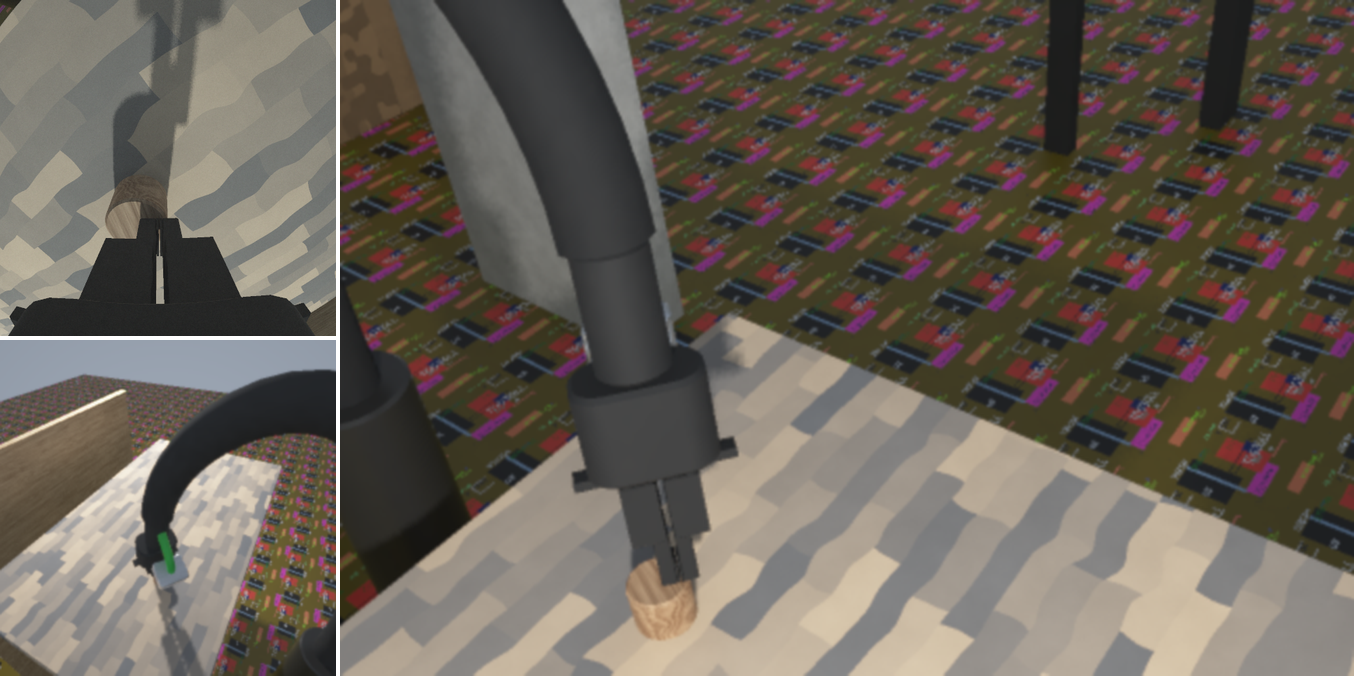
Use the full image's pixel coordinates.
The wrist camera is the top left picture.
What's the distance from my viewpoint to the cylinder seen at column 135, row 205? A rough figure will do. About 12 centimetres
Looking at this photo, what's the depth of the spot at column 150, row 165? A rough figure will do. About 14 centimetres
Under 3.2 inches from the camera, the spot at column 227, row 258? No
